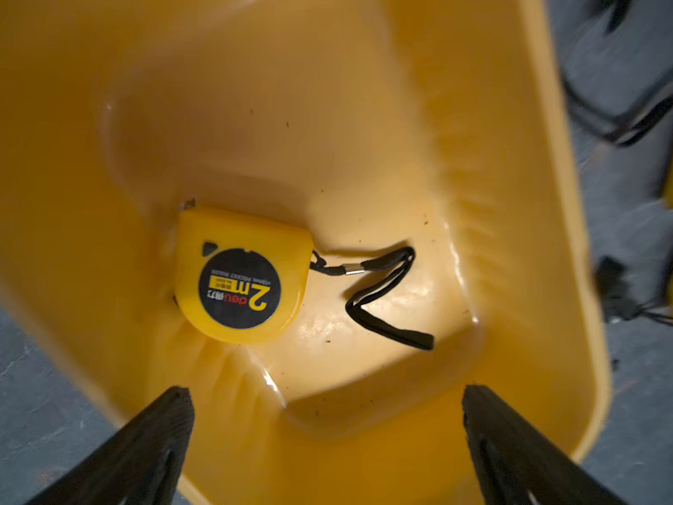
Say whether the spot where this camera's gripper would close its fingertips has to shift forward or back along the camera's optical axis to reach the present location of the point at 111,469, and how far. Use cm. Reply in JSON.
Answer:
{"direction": "back", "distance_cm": 3.3}

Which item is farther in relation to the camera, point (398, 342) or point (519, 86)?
point (398, 342)

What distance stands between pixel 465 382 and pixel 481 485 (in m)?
0.099

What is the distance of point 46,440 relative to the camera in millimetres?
163

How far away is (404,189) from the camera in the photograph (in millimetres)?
149

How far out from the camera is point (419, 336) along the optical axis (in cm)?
17.4

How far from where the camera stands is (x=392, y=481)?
0.163 metres

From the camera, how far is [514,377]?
6.36 inches

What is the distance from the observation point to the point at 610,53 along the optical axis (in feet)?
0.478

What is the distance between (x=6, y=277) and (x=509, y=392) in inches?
8.59

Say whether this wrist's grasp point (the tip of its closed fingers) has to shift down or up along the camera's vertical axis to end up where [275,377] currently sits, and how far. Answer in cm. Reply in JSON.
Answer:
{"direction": "down", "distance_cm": 2.2}

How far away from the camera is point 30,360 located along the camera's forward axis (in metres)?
0.147

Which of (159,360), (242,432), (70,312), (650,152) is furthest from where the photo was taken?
(650,152)

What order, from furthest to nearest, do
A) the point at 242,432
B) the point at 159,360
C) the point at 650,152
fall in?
the point at 650,152 > the point at 242,432 > the point at 159,360

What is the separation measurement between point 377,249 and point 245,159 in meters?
0.081

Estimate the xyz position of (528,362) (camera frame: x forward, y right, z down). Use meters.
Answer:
(0.156, 0.100, 0.054)

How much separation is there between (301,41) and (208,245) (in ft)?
0.306

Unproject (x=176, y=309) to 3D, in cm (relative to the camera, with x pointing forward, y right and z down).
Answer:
(13.2, -7.8, 2.6)

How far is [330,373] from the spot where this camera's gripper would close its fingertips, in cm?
8.2

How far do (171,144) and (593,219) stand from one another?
0.233m

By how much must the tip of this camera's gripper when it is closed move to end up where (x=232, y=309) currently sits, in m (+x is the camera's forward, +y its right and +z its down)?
(0.030, -0.042, -0.024)

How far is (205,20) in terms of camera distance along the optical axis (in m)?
0.113

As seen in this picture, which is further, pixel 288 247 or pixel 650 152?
pixel 650 152

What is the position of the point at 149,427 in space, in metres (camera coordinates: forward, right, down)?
(0.076, -0.052, 0.045)

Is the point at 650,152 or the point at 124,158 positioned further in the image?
the point at 650,152

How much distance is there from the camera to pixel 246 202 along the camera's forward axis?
13.8 centimetres
